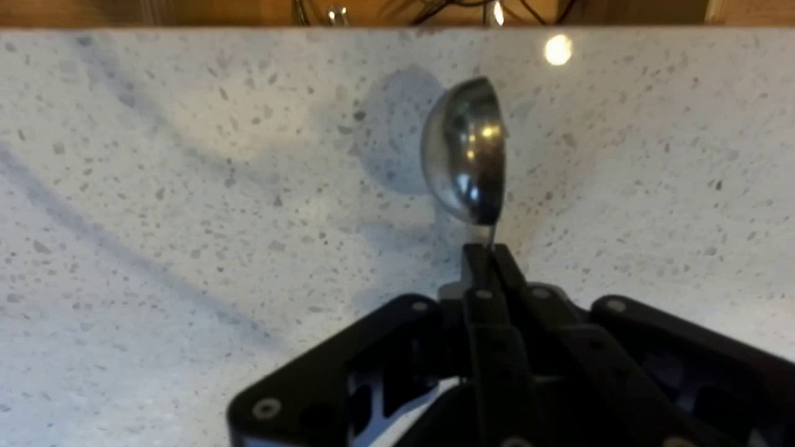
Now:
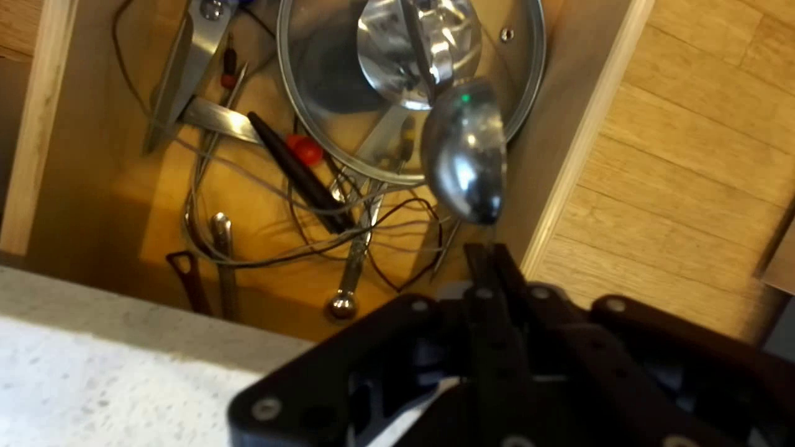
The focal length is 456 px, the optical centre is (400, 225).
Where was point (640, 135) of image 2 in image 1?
out of view
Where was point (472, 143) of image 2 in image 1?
moved
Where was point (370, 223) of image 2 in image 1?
out of view
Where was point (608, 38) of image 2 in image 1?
out of view
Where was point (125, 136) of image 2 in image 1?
out of view
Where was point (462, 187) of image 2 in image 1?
moved
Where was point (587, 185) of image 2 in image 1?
out of view
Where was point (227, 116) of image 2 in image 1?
out of view
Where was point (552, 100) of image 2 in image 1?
out of view
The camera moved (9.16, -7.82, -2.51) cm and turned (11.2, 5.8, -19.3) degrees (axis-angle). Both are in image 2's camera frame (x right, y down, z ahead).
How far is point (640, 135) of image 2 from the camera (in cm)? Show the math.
In image 1: out of view, so can't triangulate
Depth ≈ 26.8 cm
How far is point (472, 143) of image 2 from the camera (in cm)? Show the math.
In image 1: it moved, so can't triangulate
Depth ≈ 13.0 cm
